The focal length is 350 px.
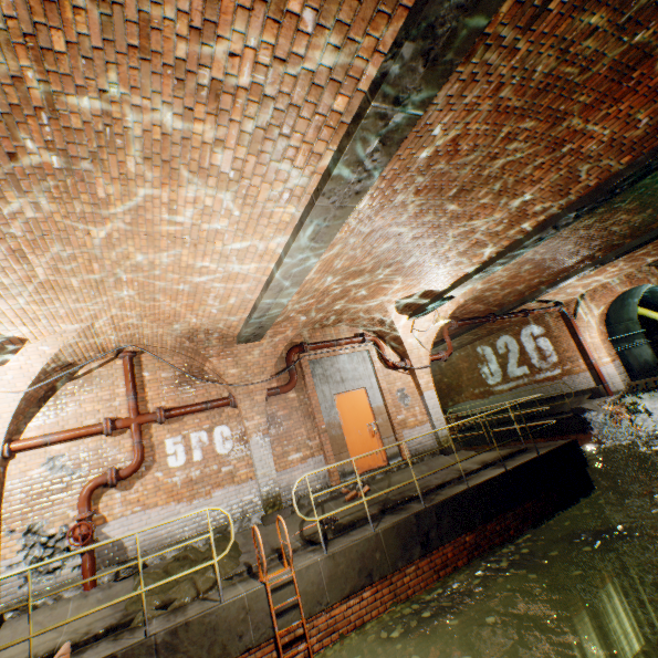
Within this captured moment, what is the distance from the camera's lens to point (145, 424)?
7617 millimetres

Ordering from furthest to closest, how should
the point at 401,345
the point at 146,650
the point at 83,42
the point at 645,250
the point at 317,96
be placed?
the point at 645,250 > the point at 401,345 > the point at 146,650 > the point at 317,96 > the point at 83,42

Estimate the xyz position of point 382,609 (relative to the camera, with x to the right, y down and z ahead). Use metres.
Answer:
(0.90, 4.79, 6.11)

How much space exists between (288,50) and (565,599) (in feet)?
35.2

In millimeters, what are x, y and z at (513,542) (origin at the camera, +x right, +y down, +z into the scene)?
(3791, 4394, 7441)

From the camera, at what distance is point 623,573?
8.61 m

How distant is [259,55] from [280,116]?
1.69ft

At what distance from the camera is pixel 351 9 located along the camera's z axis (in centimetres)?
243

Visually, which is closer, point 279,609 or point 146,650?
point 146,650

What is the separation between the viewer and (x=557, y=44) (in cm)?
345

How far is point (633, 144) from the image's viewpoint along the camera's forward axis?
517cm

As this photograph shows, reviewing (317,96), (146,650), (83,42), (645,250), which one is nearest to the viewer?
(83,42)

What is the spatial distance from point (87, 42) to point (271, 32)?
1259mm

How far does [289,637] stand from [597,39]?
848 centimetres

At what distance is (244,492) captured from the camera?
26.0 feet

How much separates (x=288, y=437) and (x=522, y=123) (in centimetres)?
763

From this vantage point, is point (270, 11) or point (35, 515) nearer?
point (270, 11)

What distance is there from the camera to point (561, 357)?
1642 centimetres

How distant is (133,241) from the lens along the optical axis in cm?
440

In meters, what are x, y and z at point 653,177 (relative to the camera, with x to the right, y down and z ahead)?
(6.27, -2.93, 7.00)

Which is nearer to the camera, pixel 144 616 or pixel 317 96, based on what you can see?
pixel 317 96

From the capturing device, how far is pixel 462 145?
4.43 meters

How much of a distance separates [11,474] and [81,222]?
561cm
